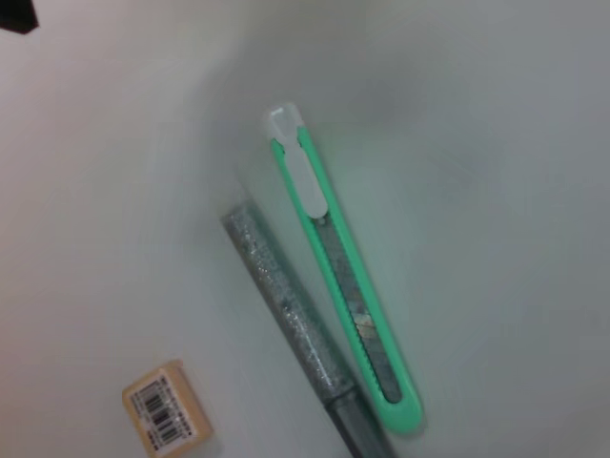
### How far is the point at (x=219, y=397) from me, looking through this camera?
22.8 cm

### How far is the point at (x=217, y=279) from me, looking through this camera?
23.5 cm

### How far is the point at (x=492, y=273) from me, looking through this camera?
21.3 cm

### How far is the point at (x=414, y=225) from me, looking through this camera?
22.1 cm

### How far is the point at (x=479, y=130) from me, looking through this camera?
22.1 cm

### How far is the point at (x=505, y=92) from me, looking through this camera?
22.1 cm

